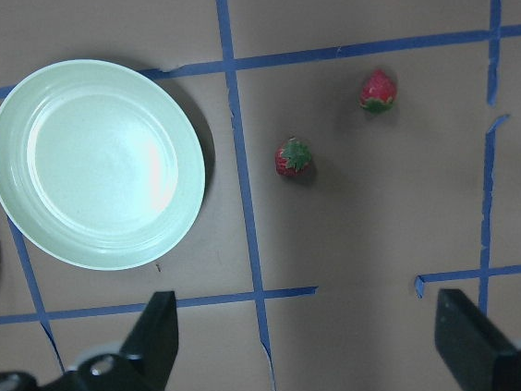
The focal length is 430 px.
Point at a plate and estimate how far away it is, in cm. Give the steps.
Pixel: (97, 172)
Edges: (96, 61), (96, 269)
Size in pixels = 269 - 61 = 208 px
Actual size ~ 19.6 cm
Depth = focal length * actual size / size in pixels = 430 * 19.6 / 208 = 40.5 cm
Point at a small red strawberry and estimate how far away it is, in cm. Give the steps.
Pixel: (379, 93)
Edges: (368, 111), (389, 78)
Size in pixels = sqrt((389 - 368)**2 + (111 - 78)**2) = 39 px
Actual size ~ 3.2 cm
Depth = focal length * actual size / size in pixels = 430 * 3.2 / 39 = 35.3 cm
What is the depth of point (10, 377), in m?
0.09
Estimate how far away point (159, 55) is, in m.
0.39
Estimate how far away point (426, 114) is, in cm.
40.2
